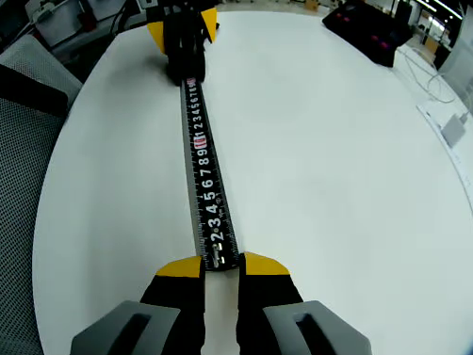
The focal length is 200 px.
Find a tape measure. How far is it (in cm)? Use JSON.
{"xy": [217, 246], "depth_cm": 11.9}
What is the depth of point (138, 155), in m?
0.173
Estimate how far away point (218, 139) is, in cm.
17.7
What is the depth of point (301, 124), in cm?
18.3
